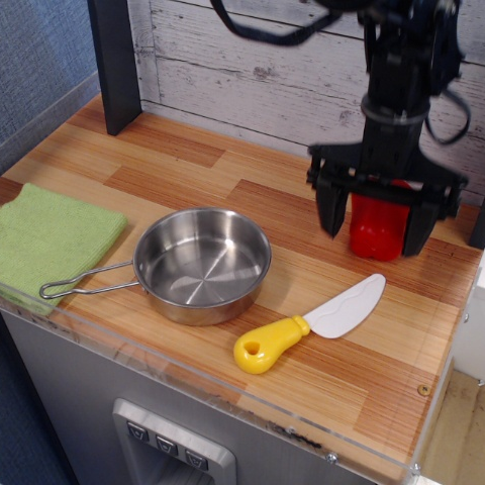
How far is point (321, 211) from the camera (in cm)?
43.1
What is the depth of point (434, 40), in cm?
31.9
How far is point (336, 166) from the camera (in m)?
0.418
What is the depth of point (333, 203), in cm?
42.1
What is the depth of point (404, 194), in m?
0.404
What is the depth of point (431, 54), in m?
0.326
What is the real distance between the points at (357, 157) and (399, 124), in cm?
5.3
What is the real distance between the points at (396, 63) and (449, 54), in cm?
2.9
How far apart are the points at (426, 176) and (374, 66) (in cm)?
8.1
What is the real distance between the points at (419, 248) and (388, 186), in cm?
4.7
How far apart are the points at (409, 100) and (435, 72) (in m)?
0.021
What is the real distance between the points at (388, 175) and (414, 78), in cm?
7.0
